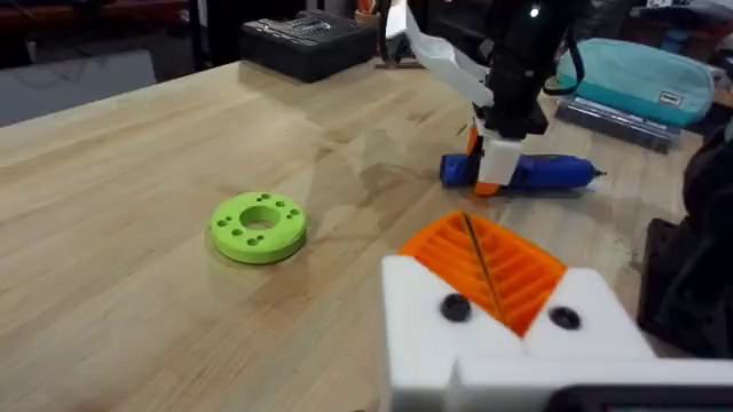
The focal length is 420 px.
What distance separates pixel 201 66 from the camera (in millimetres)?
2875

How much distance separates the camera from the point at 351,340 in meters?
0.329

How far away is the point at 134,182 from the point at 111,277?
13.9 centimetres

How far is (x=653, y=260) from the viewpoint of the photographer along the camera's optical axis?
0.431 meters

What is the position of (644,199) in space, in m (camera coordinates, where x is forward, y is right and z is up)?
(0.562, 0.379, 0.014)

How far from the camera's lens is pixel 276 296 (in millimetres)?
354

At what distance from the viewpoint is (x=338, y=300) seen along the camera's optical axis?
1.178ft

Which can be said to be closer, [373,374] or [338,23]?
[373,374]

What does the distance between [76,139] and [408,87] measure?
0.526m

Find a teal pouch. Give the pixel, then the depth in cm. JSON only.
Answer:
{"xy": [641, 74], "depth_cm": 69.6}

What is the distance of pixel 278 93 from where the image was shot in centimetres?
68.0

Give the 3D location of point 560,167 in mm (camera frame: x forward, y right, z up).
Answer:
(519, 246, 53)

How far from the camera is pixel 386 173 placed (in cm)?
53.0

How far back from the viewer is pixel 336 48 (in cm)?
75.0

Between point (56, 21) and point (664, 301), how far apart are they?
151.2cm

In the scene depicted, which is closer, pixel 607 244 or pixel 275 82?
pixel 607 244

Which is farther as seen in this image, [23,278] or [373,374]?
[23,278]

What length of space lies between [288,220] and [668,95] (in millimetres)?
664
